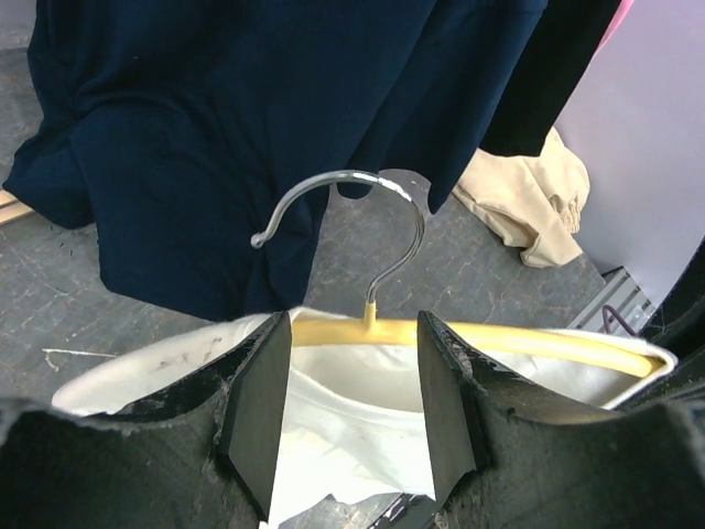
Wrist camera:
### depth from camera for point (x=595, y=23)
about 0.349 m

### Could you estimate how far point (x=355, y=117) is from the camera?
about 0.348 m

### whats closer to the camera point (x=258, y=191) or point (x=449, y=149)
point (x=449, y=149)

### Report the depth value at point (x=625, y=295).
about 0.768 m

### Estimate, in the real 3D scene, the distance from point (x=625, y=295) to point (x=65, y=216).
about 0.855 m

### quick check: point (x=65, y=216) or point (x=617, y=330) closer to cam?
point (x=65, y=216)

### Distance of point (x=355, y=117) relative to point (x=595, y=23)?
about 0.212 m

